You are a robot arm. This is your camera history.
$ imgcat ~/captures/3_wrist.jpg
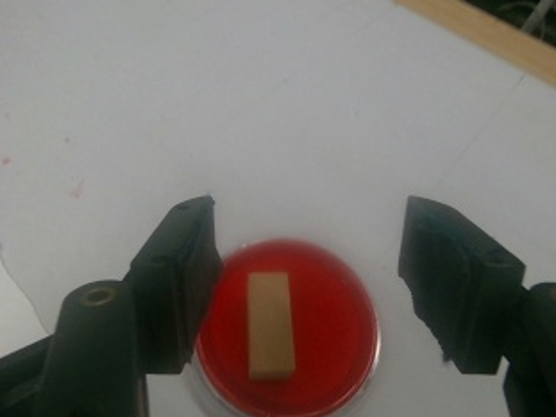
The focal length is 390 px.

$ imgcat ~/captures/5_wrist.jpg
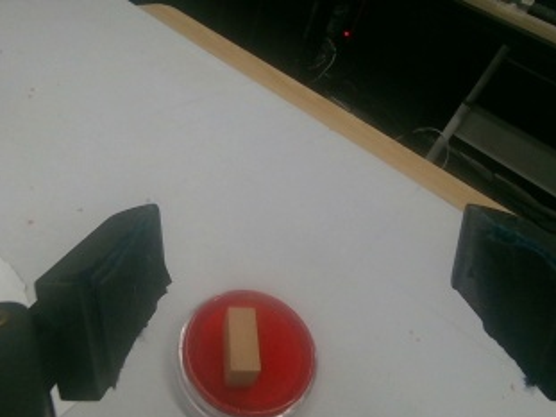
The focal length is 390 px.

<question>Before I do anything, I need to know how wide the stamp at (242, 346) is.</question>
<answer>0.6 in</answer>
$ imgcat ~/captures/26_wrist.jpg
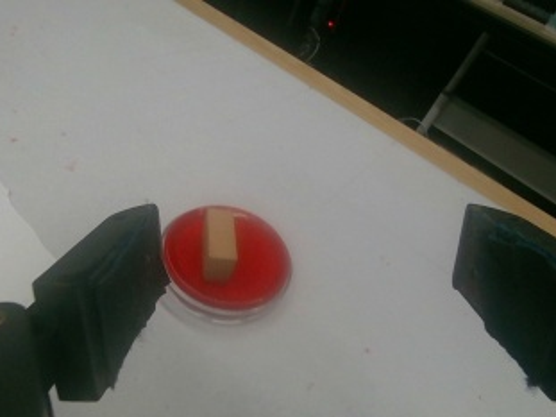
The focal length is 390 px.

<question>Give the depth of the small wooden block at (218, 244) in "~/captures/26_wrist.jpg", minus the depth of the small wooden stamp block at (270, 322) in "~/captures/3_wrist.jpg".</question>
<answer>2.6 in</answer>
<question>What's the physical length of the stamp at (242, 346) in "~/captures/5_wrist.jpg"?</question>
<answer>1.5 in</answer>
